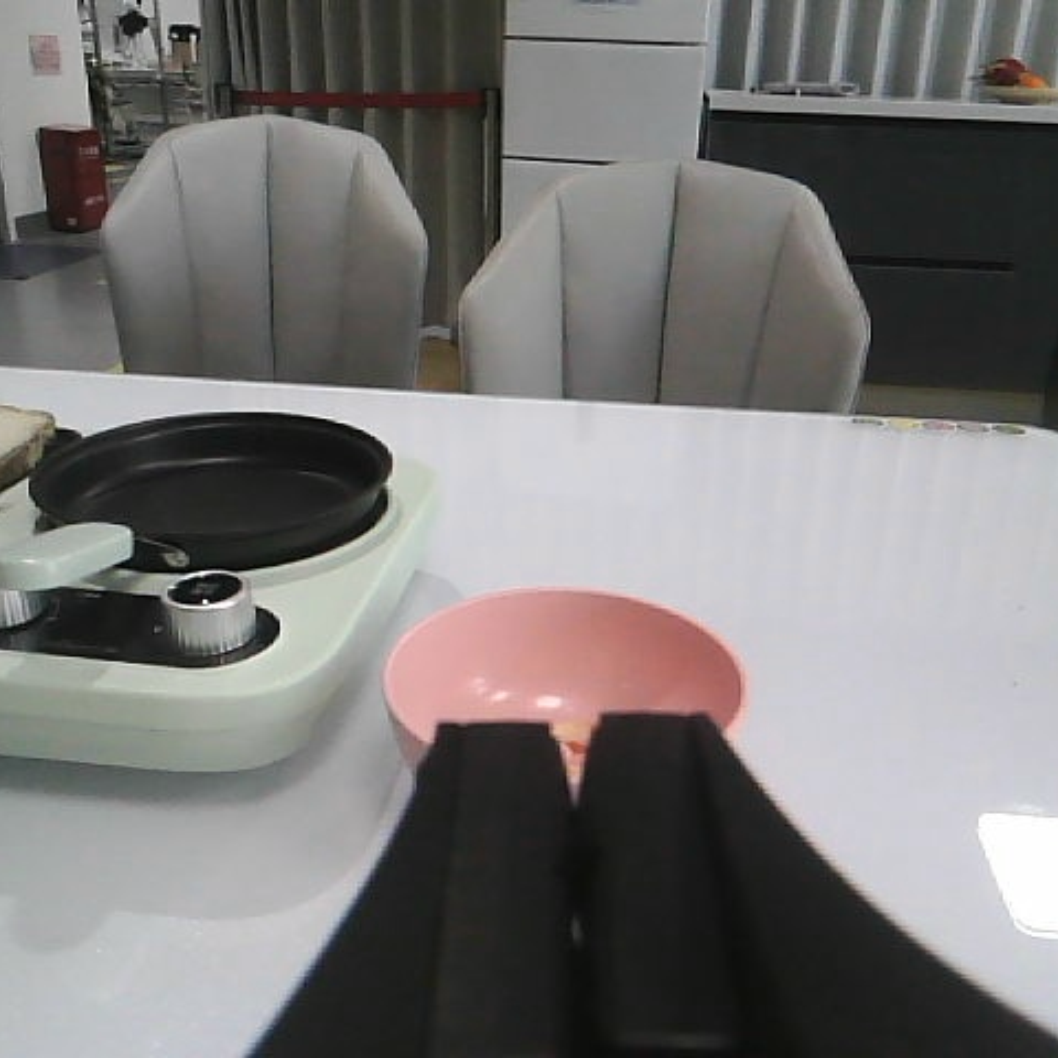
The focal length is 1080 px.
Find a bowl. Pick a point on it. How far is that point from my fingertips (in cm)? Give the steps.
Where the fingertips would meet: at (577, 801), depth ≈ 11.7 cm
Bowl: at (538, 655), depth ≈ 43.9 cm
Ahead = object depth - fingertip depth = 43.9 - 11.7 = 32.2 cm
Right of the fingertips ≈ -0.7 cm
Down from the fingertips ≈ 3.0 cm
Distance = sqrt(ahead^2 + right^2 + down^2) = sqrt(32.2^2 + (-0.7)^2 + 3.0^2) = 32.3 cm
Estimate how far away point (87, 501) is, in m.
0.522
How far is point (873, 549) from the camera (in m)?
0.653
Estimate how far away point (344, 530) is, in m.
0.482
